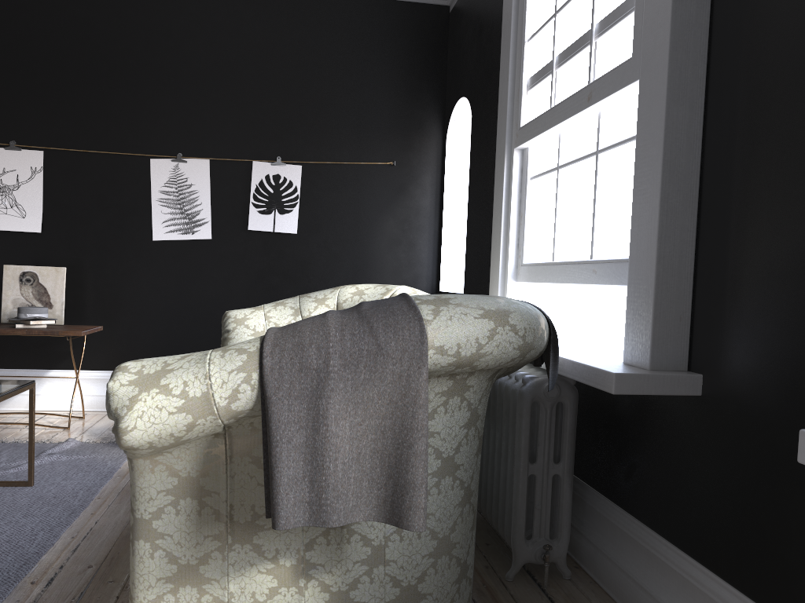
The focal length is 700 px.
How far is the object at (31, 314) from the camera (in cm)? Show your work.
Edge pixels: (8, 319), (48, 315)
Actual span ≈ 29.1 cm
Apparent span = √((48 − 8)² + (319 − 315)²) = 40 px
Distance = focal length × actual span ÷ apparent span = 700 × 29.1 ÷ 40 = 509.2 cm
